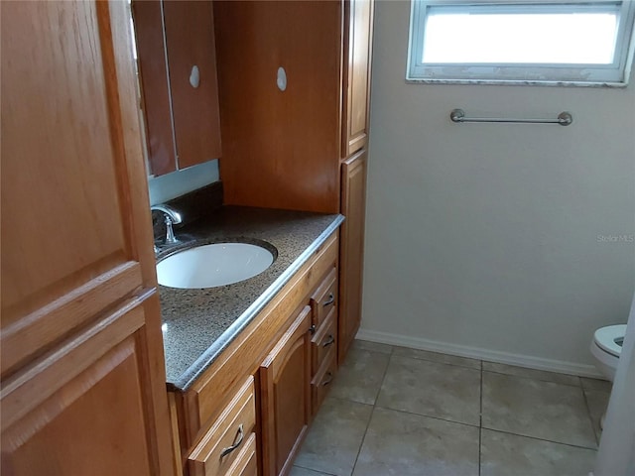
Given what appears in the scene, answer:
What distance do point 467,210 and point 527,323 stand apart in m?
0.64

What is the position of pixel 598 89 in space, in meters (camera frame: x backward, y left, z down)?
(-2.07, -1.14, -0.60)

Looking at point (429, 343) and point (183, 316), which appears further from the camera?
point (429, 343)

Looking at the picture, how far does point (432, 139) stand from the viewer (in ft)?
7.64

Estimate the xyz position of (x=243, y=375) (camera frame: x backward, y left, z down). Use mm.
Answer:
(-1272, 185, 343)

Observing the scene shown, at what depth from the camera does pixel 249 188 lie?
6.99ft

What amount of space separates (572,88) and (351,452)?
5.64ft

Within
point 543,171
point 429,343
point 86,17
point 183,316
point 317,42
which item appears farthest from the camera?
point 429,343

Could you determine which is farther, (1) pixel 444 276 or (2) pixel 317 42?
(1) pixel 444 276

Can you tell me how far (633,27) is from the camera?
2.03 m

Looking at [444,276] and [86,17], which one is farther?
[444,276]

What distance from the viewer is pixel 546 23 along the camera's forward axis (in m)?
2.14

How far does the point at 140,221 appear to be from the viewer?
0.80 m

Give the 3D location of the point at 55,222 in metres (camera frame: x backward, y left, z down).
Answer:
(-0.64, 0.33, -0.02)

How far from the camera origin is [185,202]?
1.86m

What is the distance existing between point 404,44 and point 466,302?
1.27 metres

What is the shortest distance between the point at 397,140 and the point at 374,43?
0.44 meters

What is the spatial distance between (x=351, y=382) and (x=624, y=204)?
143 cm

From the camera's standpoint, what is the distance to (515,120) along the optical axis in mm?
2172

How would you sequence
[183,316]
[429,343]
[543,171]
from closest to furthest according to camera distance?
1. [183,316]
2. [543,171]
3. [429,343]

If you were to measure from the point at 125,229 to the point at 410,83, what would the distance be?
1.81 meters

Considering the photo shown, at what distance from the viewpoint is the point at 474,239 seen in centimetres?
242

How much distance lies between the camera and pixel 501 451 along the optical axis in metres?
1.99
